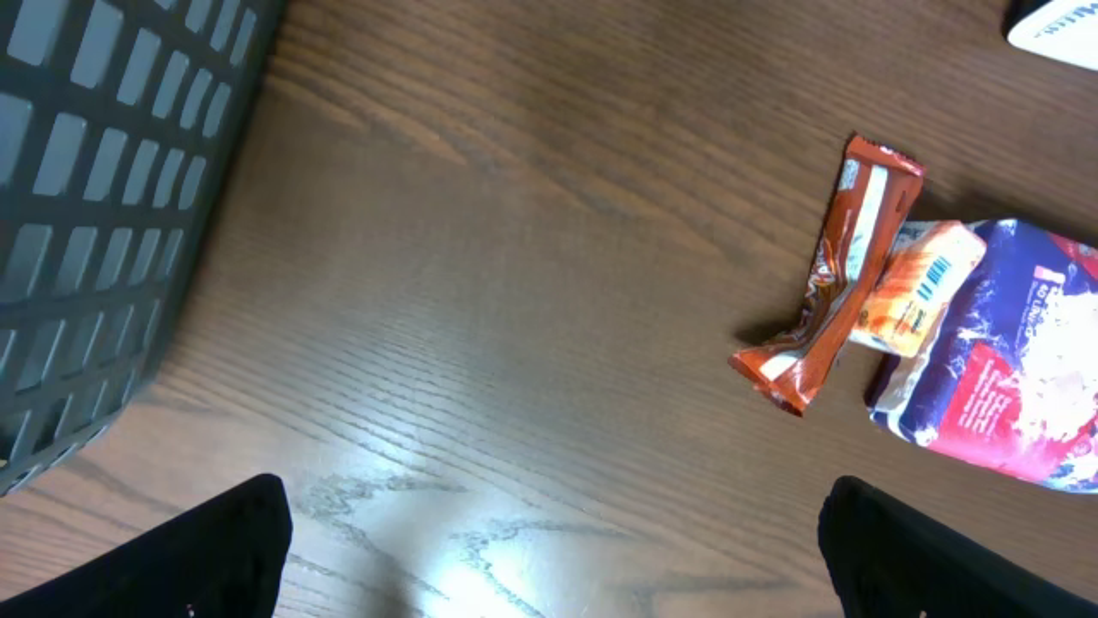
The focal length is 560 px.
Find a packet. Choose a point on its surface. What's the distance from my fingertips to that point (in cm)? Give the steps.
Where the fingertips would meet: pixel (547, 507), depth ≈ 9.5 cm
Packet: pixel (786, 366), depth ≈ 31.5 cm
Ahead = object depth − fingertip depth = 31.5 − 9.5 = 22.0 cm
Right of the fingertips ≈ 13.3 cm
Down from the fingertips ≈ -0.2 cm
Straight-line distance = √(ahead² + right² + down²) = √(22.0² + 13.3² + (-0.2)²) = 25.7 cm
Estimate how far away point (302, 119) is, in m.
0.318
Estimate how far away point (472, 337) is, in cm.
33.7
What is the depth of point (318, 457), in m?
0.338
